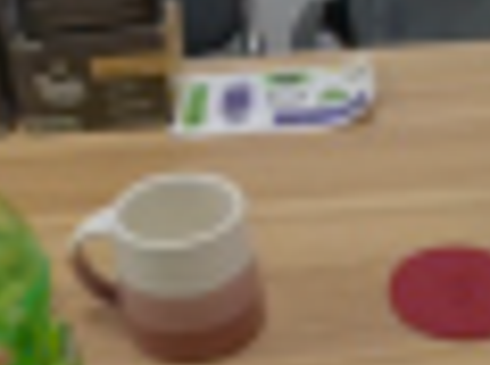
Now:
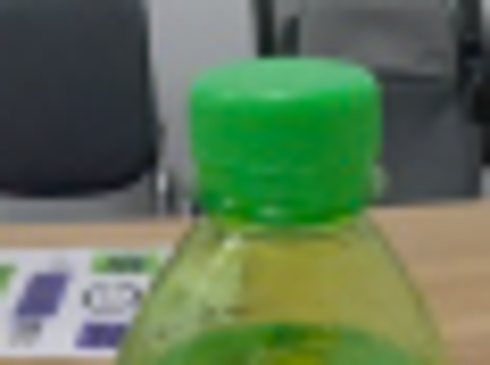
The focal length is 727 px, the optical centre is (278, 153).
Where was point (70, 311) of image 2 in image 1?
[261, 106]
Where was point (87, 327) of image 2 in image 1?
[277, 115]
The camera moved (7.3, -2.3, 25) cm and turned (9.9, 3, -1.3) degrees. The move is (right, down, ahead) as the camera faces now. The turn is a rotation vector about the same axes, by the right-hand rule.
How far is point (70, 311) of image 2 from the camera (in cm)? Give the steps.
Match in image 1: (261, 106)
Lens distortion: too large to triangulate
Estimated depth ~ 42.6 cm
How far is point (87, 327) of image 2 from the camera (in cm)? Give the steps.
Match in image 1: (277, 115)
Lens distortion: too large to triangulate
Estimated depth ~ 41.0 cm
